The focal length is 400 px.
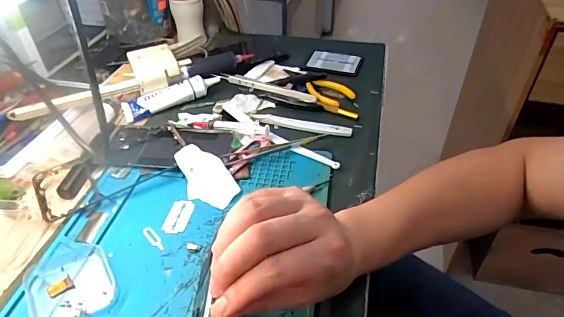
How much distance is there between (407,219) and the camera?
1.123 ft

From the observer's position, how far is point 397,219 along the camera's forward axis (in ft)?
1.114

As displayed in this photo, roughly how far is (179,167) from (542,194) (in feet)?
1.189

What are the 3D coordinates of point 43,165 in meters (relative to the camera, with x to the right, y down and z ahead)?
(-0.278, 0.009, 0.471)

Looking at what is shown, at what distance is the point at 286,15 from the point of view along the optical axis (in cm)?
141.2

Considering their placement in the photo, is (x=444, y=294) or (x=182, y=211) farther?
(x=444, y=294)

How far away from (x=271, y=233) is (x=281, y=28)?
52.09 inches

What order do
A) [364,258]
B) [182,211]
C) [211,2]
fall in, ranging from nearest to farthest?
[364,258]
[182,211]
[211,2]

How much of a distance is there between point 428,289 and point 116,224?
0.463 m

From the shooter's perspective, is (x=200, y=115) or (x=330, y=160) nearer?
(x=330, y=160)

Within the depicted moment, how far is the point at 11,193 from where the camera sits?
433mm

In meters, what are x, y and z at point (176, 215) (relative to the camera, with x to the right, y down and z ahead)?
(-0.105, 0.056, 0.404)

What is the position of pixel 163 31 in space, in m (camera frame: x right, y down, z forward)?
(-0.200, -0.214, 0.680)

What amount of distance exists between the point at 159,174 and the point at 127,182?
0.034 metres

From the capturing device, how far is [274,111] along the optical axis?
1.765 feet

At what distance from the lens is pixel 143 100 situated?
54.4cm

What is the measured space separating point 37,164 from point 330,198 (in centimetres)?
34.2

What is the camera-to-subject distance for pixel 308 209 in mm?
270

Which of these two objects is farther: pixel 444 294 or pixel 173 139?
pixel 444 294

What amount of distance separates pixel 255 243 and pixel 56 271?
0.214 metres

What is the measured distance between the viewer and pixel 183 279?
349 mm

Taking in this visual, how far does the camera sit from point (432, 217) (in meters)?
0.355

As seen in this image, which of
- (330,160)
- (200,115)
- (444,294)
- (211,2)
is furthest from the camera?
(211,2)
